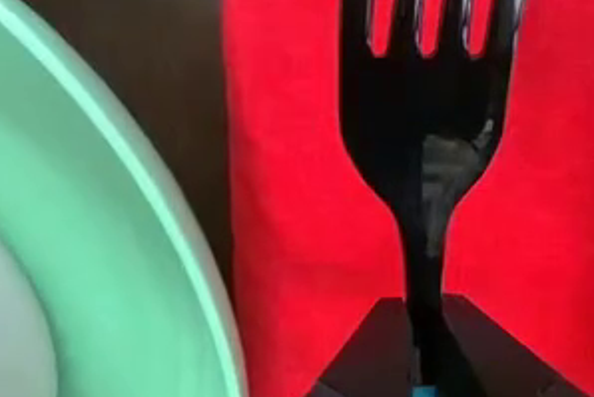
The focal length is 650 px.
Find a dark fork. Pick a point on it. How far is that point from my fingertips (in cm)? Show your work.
Where the fingertips would meet: at (422, 323), depth: about 10.9 cm
Dark fork: at (419, 100), depth: about 9.5 cm
Forward = object depth - fingertip depth = 9.5 - 10.9 = -1.4 cm
Right of the fingertips: about -0.2 cm
Down from the fingertips: about -3.5 cm
Straight-line distance = sqrt(forward^2 + right^2 + down^2) = sqrt((-1.4)^2 + (-0.2)^2 + (-3.5)^2) = 3.8 cm
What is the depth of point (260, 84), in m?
0.150
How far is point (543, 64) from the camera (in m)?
0.135
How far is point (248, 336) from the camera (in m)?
0.181
